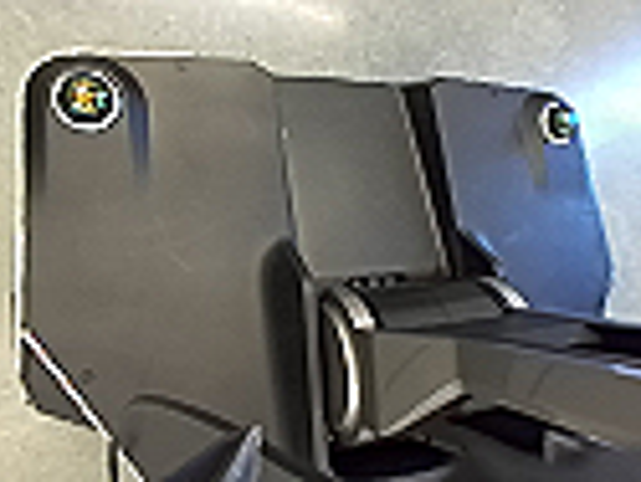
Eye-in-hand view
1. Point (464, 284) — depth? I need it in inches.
around 16.6 inches
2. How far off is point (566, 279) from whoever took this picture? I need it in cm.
around 56.1 centimeters
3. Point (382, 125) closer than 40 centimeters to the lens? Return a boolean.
false
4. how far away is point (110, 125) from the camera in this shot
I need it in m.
around 0.414 meters
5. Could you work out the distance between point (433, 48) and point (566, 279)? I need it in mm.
around 554 millimeters
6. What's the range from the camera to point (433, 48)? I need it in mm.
around 909 millimeters
